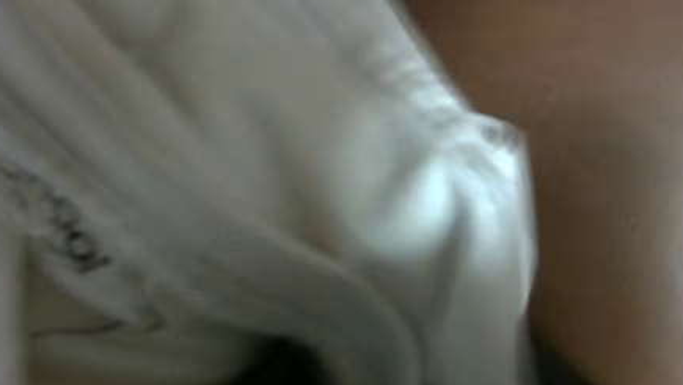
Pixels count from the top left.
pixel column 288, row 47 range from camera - 0.091 meters
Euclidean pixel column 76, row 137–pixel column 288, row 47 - 0.039 meters
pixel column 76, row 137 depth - 0.094 meters
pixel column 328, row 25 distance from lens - 0.090 meters
